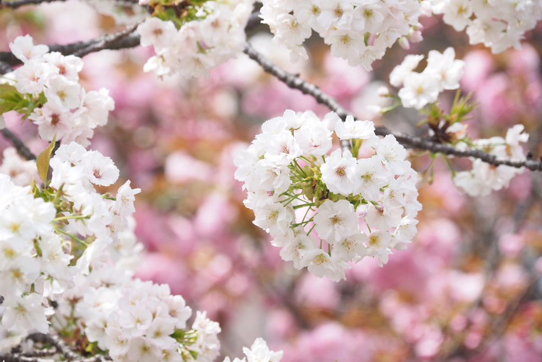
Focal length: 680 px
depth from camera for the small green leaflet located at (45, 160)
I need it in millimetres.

551 millimeters

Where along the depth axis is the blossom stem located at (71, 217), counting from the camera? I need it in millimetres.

515 millimeters

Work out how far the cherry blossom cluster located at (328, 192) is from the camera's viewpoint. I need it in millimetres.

549 millimeters

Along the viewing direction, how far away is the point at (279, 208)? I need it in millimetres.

539 millimeters

